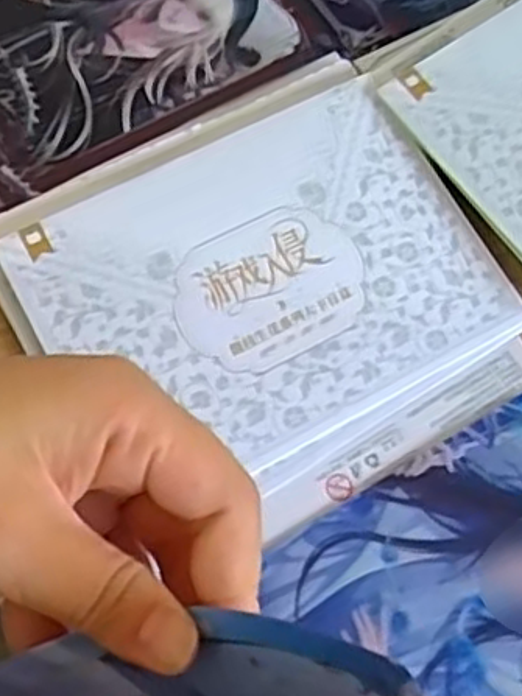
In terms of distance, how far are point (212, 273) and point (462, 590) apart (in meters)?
0.146

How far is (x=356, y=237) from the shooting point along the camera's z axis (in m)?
0.363

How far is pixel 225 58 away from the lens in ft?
1.319

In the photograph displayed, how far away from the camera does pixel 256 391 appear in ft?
1.113

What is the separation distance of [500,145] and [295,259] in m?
0.100

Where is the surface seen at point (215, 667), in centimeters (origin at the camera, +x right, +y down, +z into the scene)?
(-1.0, 7.0, 20.3)

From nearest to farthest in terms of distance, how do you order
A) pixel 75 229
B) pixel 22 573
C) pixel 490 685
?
pixel 22 573 → pixel 490 685 → pixel 75 229

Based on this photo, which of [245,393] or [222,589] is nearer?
[222,589]

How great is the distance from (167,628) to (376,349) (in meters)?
0.176

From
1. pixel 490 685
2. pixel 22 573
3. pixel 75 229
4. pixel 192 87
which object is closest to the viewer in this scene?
pixel 22 573

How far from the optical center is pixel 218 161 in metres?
0.368

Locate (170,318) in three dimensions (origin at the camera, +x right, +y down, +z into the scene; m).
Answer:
(-0.035, -0.011, 0.343)

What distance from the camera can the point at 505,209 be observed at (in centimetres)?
36.5

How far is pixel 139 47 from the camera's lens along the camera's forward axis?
403 mm

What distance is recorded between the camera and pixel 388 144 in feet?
1.241

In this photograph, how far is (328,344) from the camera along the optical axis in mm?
348

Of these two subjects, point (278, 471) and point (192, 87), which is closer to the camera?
point (278, 471)

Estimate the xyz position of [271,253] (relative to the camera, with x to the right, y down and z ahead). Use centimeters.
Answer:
(0.4, -3.8, 35.5)

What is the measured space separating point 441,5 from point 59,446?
0.324 m

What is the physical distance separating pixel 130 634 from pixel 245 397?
14.8 cm

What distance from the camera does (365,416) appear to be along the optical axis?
0.344 m

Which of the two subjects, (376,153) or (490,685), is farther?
(376,153)

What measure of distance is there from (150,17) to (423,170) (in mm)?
147
